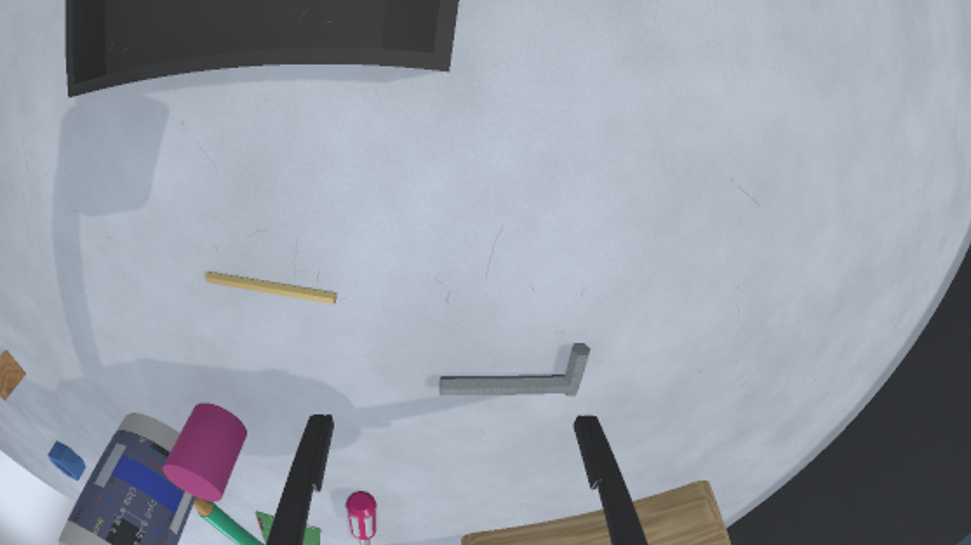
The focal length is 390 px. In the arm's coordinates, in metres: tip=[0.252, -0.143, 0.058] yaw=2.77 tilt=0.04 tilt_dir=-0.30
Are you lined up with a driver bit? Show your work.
Driver bit: pixel (272, 288)
Going straight down, the gripper lands at: (456, 371)
Offset right in the picture ≈ -0.065 m
Offset up in the picture ≈ 0.038 m
Picture right, in the arm's axes = (cos(yaw), sin(yaw)) = (cos(2.77), sin(2.77)) = (-0.932, 0.363)
Picture up, in the arm's axes = (-sin(yaw), cos(yaw)) = (-0.363, -0.932)
Move = offset right × picture right + offset up × picture up = -0.065 × (-0.932, 0.363) + 0.038 × (-0.363, -0.932) = (0.047, -0.059) m
Goal = tip + move = (0.252, -0.143) + (0.047, -0.059) = (0.299, -0.202) m
Distance to move = √(0.047² + (-0.059)²) = 0.075 m
Lined up (within 0.02 m)? 0.075 ≥ 0.02, so no
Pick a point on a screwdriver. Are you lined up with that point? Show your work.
Screwdriver: pixel (362, 518)
Going straight down, the gripper lands at: (456, 371)
Offset right in the picture ≈ -0.047 m
Offset up in the picture ≈ -0.108 m
Picture right, in the arm's axes = (cos(yaw), sin(yaw)) = (cos(2.77), sin(2.77)) = (-0.932, 0.363)
Picture up, in the arm's axes = (-sin(yaw), cos(yaw)) = (-0.363, -0.932)
Move = offset right × picture right + offset up × picture up = -0.047 × (-0.932, 0.363) + (-0.108) × (-0.363, -0.932) = (0.083, 0.084) m
Goal = tip + move = (0.252, -0.143) + (0.083, 0.084) = (0.335, -0.059) m
Distance to move = √(0.083² + 0.084²) = 0.118 m
Lined up (within 0.02 m)? 0.118 ≥ 0.02, so no
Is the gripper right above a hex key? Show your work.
Hex key: pixel (522, 382)
Going straight down, the gripper lands at: (456, 371)
Offset right in the picture ≈ 0.026 m
Offset up in the picture ≈ -0.001 m
Picture right, in the arm's axes = (cos(yaw), sin(yaw)) = (cos(2.77), sin(2.77)) = (-0.932, 0.363)
Picture up, in the arm's axes = (-sin(yaw), cos(yaw)) = (-0.363, -0.932)
Move = offset right × picture right + offset up × picture up = 0.026 × (-0.932, 0.363) + (-0.001) × (-0.363, -0.932) = (-0.024, 0.010) m
Goal = tip + move = (0.252, -0.143) + (-0.024, 0.010) = (0.228, -0.133) m
Distance to move = √((-0.024)² + 0.010²) = 0.026 m
Lined up (within 0.02 m)? 0.026 ≥ 0.02, so no
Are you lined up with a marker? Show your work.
Marker: pixel (228, 526)
Going straight down, the gripper lands at: (456, 371)
Offset right in the picture ≈ -0.177 m
Offset up in the picture ≈ -0.197 m
Picture right, in the arm's axes = (cos(yaw), sin(yaw)) = (cos(2.77), sin(2.77)) = (-0.932, 0.363)
Picture up, in the arm's axes = (-sin(yaw), cos(yaw)) = (-0.363, -0.932)
Move = offset right × picture right + offset up × picture up = -0.177 × (-0.932, 0.363) + (-0.197) × (-0.363, -0.932) = (0.236, 0.119) m
Goal = tip + move = (0.252, -0.143) + (0.236, 0.119) = (0.488, -0.024) m
Distance to move = √(0.236² + 0.119²) = 0.264 m
Lined up (within 0.02 m)? 0.264 ≥ 0.02, so no
